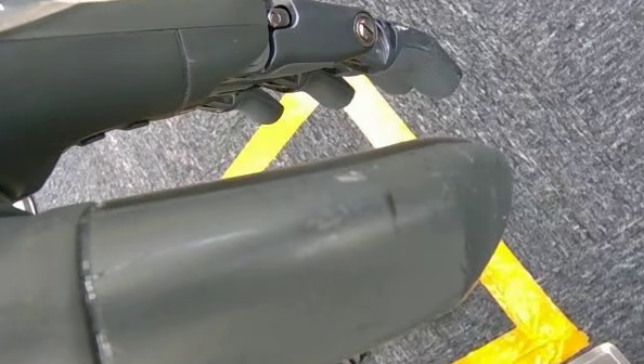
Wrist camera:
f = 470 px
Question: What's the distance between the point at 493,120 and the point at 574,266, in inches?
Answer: 8.2 in

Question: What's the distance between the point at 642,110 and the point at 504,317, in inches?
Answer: 12.1 in

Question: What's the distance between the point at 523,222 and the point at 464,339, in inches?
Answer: 7.6 in

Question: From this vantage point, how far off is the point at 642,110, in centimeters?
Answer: 51.8 cm

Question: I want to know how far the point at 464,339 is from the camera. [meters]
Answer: 0.663 m

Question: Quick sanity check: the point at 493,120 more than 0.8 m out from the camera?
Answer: no

